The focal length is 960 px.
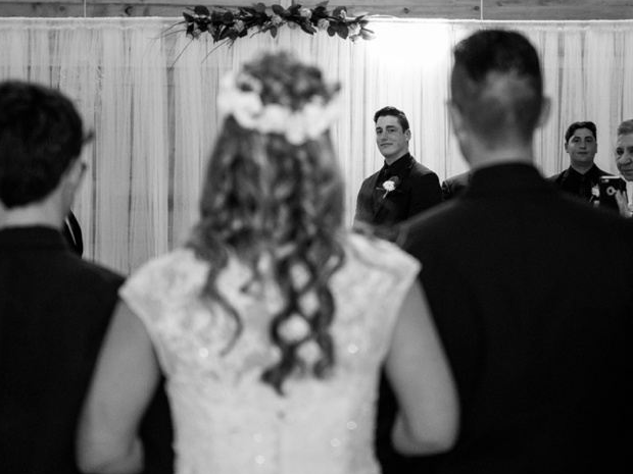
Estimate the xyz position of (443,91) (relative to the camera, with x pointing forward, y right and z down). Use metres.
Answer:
(7.73, 1.03, -1.18)

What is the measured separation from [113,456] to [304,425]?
0.35m

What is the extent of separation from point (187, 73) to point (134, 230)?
1335 millimetres

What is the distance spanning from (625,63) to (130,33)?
401 centimetres

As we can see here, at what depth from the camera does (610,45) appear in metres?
7.80

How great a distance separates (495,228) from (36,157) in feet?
2.92

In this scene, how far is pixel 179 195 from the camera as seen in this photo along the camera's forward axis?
7757 millimetres

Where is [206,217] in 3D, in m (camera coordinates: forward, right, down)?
(1.60, -0.18, -0.03)

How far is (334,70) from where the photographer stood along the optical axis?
303 inches

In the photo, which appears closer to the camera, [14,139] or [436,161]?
[14,139]

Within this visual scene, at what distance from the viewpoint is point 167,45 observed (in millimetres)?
7654

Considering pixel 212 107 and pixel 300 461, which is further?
pixel 212 107

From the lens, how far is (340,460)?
69.1 inches

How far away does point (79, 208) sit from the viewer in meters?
7.65

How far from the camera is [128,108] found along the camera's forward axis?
25.0 feet

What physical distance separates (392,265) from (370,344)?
0.14 m

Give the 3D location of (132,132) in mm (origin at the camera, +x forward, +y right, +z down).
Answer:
(7655, -1485, -847)

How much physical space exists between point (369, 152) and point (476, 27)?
4.35ft

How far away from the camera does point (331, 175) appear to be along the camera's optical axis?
1605 millimetres

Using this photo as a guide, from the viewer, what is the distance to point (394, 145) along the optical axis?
267 inches
